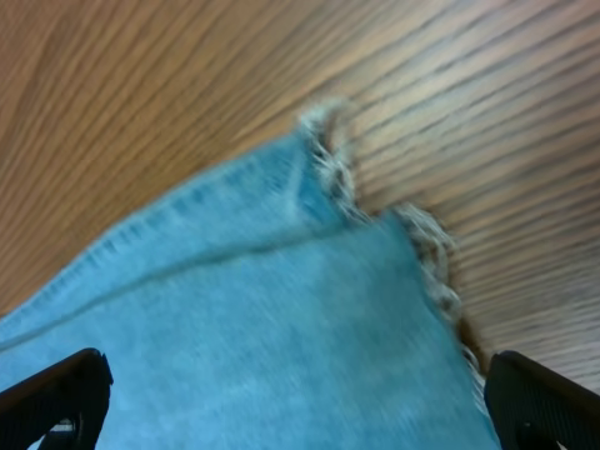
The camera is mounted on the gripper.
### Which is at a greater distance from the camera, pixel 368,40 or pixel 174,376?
Pixel 174,376

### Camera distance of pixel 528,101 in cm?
Around 14 cm

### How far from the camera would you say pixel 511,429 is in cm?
Around 9 cm

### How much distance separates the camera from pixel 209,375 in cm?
Around 26 cm

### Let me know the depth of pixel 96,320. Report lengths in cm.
Around 30 cm

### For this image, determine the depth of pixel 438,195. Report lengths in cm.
Around 16 cm

